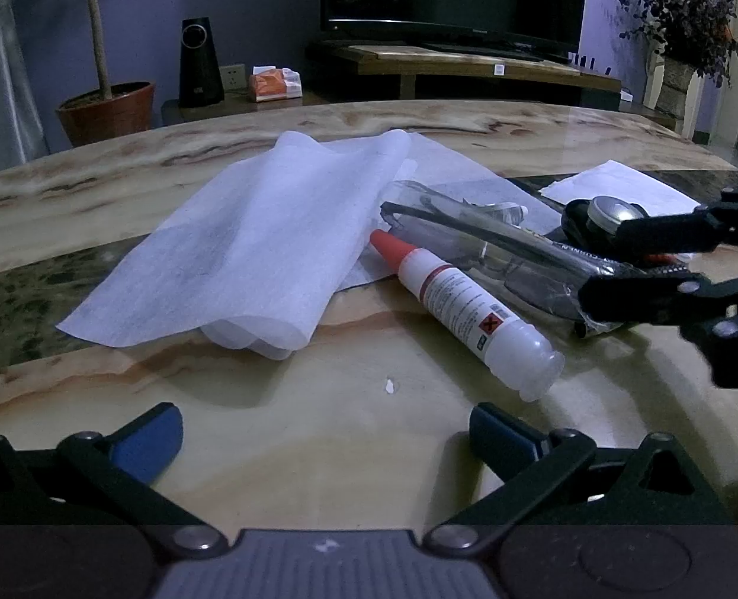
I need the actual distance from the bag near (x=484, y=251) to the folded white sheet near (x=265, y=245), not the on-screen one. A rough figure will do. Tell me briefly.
Straight line: 11 centimetres.
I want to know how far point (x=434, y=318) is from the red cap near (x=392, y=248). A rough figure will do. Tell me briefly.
It's about 4 centimetres.
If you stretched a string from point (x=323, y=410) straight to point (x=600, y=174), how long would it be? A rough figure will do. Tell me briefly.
I get 36 centimetres.
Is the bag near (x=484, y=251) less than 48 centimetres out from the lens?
Yes
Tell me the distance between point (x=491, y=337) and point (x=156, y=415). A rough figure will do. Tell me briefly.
Around 13 centimetres, point to point.
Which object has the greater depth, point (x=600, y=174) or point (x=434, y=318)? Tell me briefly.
Point (x=600, y=174), it's more distant.
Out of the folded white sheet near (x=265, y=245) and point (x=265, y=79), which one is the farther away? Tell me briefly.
Probably point (x=265, y=79).
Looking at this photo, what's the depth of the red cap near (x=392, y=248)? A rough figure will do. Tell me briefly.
Roughly 22 centimetres.
